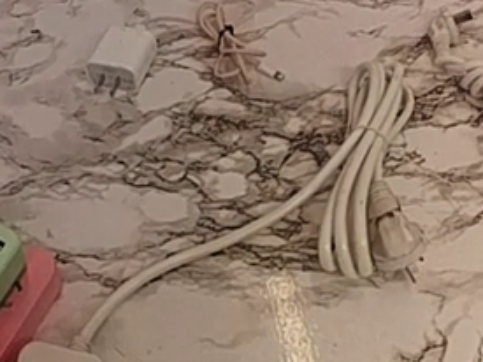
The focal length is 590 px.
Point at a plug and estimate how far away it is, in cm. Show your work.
Pixel: (122, 60)
Edges: (108, 85), (137, 28)
Apparent size = √((137 - 108)² + (85 - 28)²) = 64 px
Physical size ≈ 4.9 cm
Distance from the camera = focal length · physical size / apparent size = 590 · 4.9 / 64 = 45.2 cm
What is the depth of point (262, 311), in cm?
33.4
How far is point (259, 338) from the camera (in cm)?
32.4
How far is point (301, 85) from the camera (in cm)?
44.7
